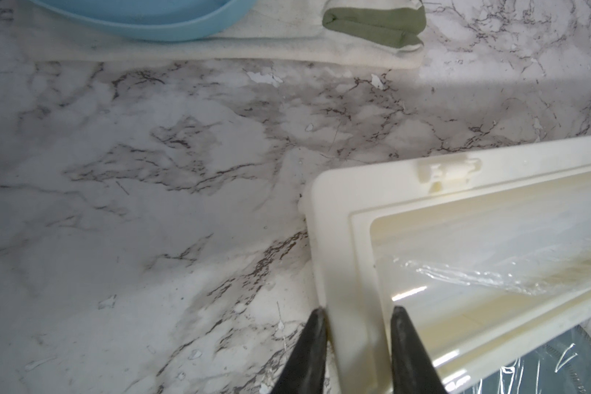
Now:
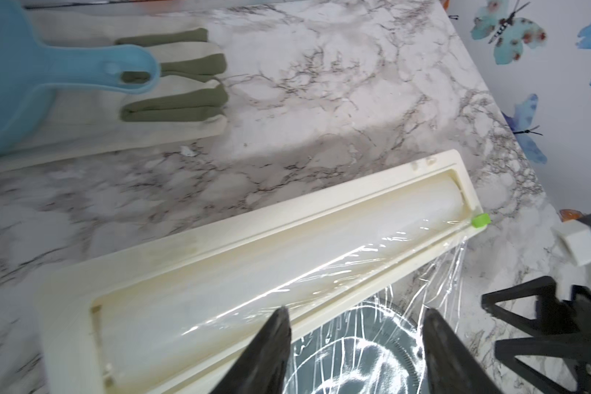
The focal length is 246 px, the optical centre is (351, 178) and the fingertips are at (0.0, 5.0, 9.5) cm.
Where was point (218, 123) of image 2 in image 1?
[417, 54]
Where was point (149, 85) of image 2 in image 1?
out of view
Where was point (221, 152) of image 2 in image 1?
[409, 92]
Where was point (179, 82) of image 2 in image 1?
out of view
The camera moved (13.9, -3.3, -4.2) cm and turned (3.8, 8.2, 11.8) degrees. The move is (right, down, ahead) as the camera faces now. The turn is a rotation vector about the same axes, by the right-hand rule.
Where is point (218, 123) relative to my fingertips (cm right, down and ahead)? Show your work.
Match in image 1: (417, 54)
Lens distortion: small
Corrected for the turn = (417, 54) rotated by (-3.8, -8.2, -11.8) degrees = (356, 69)
Shift in x = 356 - 218 = 138 px
Pixels from centre = 356 - 351 = 5 px
Depth = (focal length * move right - pixels from centre * move ahead) / shift = (246 * 13.9 - 5 * (-4.2)) / 138 = (3419.4 - (-21)) / 138 = 3440.4 / 138 = 24.9 cm
Right of the camera ~ -13.5 cm
Down from the camera ~ -5.3 cm
Offset = (right, down, depth) - fingertips = (-13.5, -5.3, 24.9) - (0.0, 5.0, 9.5) = (-13.5, -10.3, 15.4) cm
Between the fingers? no
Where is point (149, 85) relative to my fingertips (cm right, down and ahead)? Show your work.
Match in image 1: out of view, so can't triangulate
Depth by eye ~ 20.3 cm
Right of the camera ~ -16.7 cm
Down from the camera ~ -7.2 cm
Offset = (right, down, depth) - fingertips = (-16.7, -7.2, 20.3) - (0.0, 5.0, 9.5) = (-16.7, -12.2, 10.8) cm
Between the fingers? no
